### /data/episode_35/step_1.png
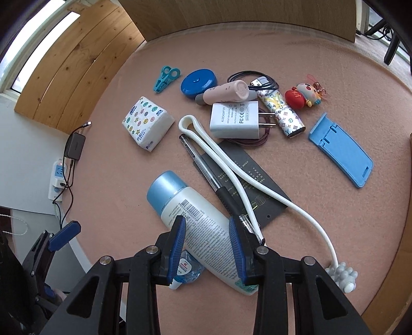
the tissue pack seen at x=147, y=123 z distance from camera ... 17.9 cm
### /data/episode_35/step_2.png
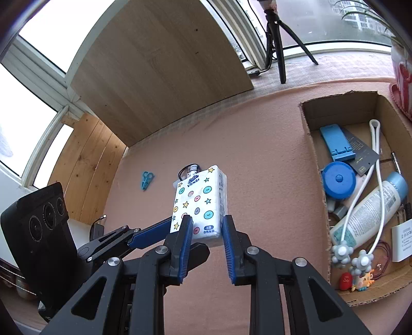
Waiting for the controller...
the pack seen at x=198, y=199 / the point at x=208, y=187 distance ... 1.3 cm
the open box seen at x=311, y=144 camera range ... 15.4 cm
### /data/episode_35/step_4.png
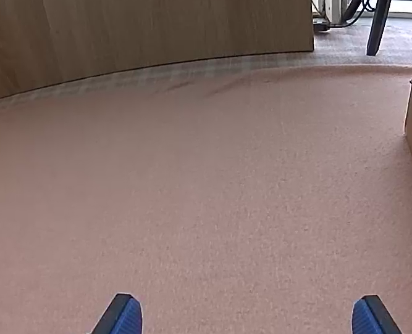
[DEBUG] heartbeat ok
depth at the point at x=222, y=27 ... 49.7 cm
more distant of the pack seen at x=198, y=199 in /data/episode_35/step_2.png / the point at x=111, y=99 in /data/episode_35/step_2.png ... The point at x=111, y=99 in /data/episode_35/step_2.png
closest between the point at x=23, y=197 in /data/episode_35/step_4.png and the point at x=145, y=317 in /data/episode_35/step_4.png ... The point at x=145, y=317 in /data/episode_35/step_4.png
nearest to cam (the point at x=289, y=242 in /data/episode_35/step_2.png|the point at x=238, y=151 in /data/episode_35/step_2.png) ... The point at x=289, y=242 in /data/episode_35/step_2.png
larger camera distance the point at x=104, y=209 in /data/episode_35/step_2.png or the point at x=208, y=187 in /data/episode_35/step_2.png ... The point at x=104, y=209 in /data/episode_35/step_2.png
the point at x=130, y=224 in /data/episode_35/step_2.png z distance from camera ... 38.7 cm
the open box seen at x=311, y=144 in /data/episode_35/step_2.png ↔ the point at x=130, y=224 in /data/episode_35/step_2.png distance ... 43.7 cm
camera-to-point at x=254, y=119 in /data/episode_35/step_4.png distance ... 40.2 cm
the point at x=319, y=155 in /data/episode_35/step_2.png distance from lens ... 19.4 cm
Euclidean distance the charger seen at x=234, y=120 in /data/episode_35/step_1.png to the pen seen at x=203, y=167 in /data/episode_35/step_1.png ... 5.8 cm
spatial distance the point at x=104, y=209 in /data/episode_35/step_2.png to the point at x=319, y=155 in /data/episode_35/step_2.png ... 67.6 cm
